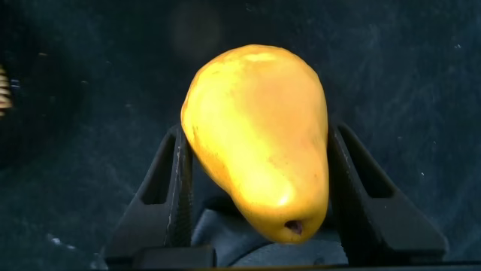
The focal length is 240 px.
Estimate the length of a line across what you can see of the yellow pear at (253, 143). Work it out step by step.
Physical size ≈ 5.5 cm
Endpoints: (191, 145), (327, 142)
Size in the image = √((327 - 191)² + (145 - 142)²) = 136 px
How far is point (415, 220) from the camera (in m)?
0.072
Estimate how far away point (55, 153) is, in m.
0.134
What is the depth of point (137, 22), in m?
0.133
